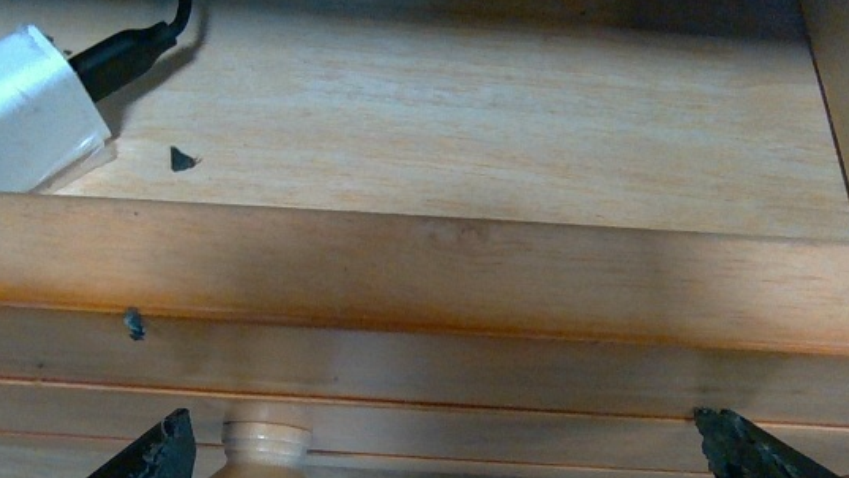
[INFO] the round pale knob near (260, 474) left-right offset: Left: 3 centimeters.
